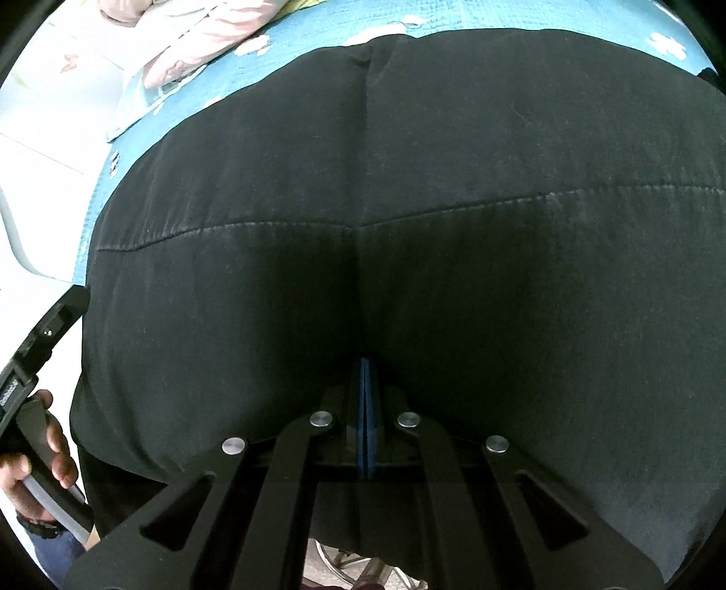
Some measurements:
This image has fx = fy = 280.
Q1. From where this photo was taken, how far away is the spot at pixel (225, 329) (cm)? Use a full sentence.
A1. The spot at pixel (225, 329) appears at a camera distance of 11.7 cm.

Q2. quick q: the spot at pixel (457, 502) under 2 cm from the cam?
A2. No.

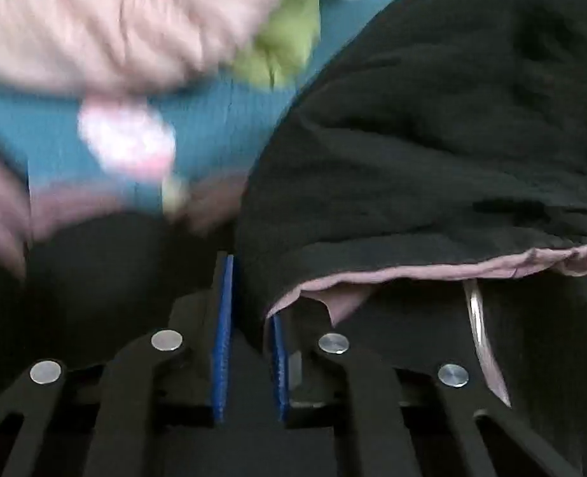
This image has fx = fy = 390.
Q3. From where this photo was taken, how far away is the spot at pixel (128, 34) (cm)? Use a full sentence.
A3. The spot at pixel (128, 34) appears at a camera distance of 24.4 cm.

Q4. quick q: the spot at pixel (168, 6) under 60 cm from the cam?
A4. Yes.

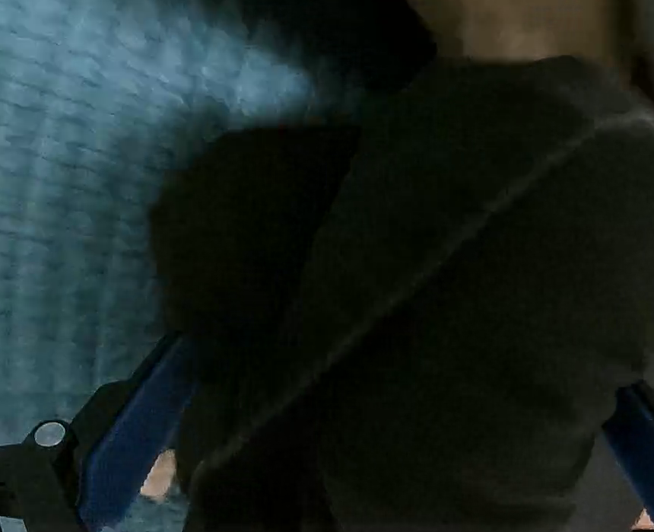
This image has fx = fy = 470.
Q5. From where this photo was taken, how far away is the spot at pixel (15, 141) (cm)? Use a full sentence.
A5. The spot at pixel (15, 141) appears at a camera distance of 11.7 cm.

Q6. quick q: the spot at pixel (542, 451) under 10 cm from the cam?
A6. Yes.

